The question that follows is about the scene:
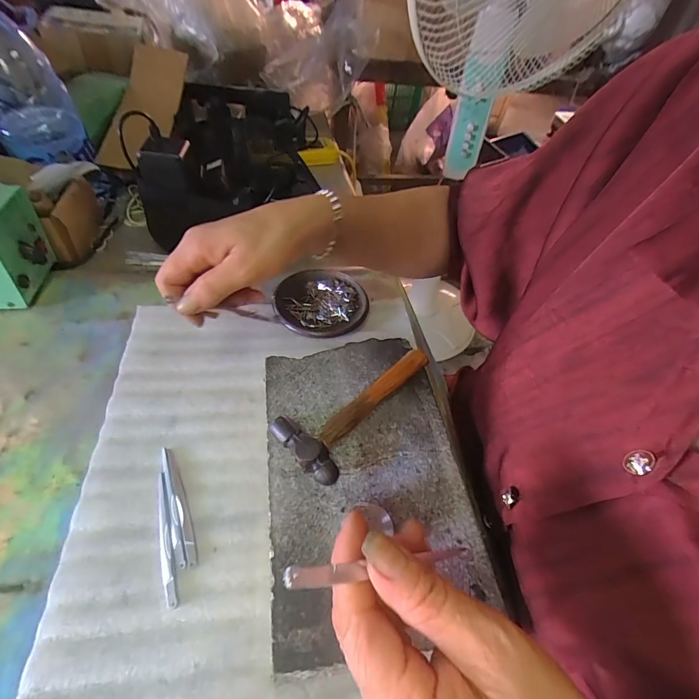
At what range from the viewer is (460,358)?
3.778 feet

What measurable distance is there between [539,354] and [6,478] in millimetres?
440

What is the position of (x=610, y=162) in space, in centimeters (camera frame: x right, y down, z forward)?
(15.7, -11.2, 22.5)

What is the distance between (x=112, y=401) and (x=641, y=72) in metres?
0.477

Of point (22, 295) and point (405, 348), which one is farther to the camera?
point (22, 295)

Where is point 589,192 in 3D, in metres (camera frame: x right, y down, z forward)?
(0.152, -0.099, 0.237)

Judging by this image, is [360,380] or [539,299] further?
[360,380]

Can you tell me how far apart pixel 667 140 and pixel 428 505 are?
27.1cm

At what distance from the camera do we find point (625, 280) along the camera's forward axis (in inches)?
8.47

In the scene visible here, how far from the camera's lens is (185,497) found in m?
0.315

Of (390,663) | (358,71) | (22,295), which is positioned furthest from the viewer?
(358,71)

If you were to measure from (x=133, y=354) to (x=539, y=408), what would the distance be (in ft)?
1.285

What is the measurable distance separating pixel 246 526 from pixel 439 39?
2.133 ft

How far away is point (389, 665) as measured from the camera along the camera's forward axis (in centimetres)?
13.2

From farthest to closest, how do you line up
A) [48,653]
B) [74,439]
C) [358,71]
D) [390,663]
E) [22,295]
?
[358,71]
[22,295]
[74,439]
[48,653]
[390,663]

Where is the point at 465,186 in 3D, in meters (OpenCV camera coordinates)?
(0.108, -0.152, 0.349)

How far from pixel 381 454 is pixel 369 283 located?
0.256 m

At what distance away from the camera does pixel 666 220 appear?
7.81 inches

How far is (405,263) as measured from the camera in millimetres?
375

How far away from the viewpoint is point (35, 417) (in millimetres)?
354

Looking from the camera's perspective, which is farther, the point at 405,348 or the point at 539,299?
the point at 405,348

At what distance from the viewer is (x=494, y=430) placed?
0.279 m

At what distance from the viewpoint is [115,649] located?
0.255 metres
